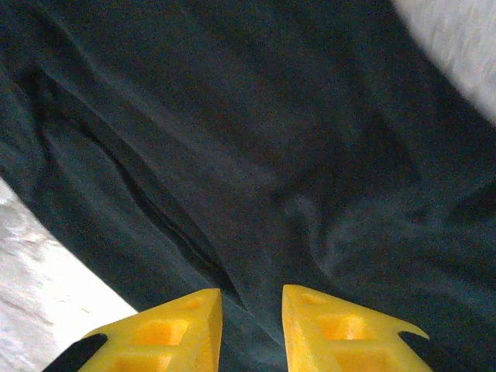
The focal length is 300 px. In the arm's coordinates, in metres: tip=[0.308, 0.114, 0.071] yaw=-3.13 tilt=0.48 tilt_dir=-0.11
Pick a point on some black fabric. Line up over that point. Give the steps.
Black fabric: at (246, 149)
Going straight down, the gripper lands at: (307, 220)
Gap right in the picture ~ -0.029 m
Gap up in the picture ~ 0.032 m
Picture right, in the arm's axes = (cos(yaw), sin(yaw)) = (cos(-3.13), sin(-3.13)) = (-1.000, -0.012)
Picture up, in the arm's axes = (-sin(yaw), cos(yaw)) = (0.012, -1.000)
Move = gap right * picture right + gap up * picture up = -0.029 * (-1.000, -0.012) + 0.032 * (0.012, -1.000) = (0.029, -0.032) m
Target = tip + move = (0.308, 0.114) + (0.029, -0.032) = (0.337, 0.082) m
Distance to move = sqrt(0.029**2 + (-0.032)**2) = 0.043 m
Lined up before moving (within 0.02 m)? 0.043 >= 0.02, so no
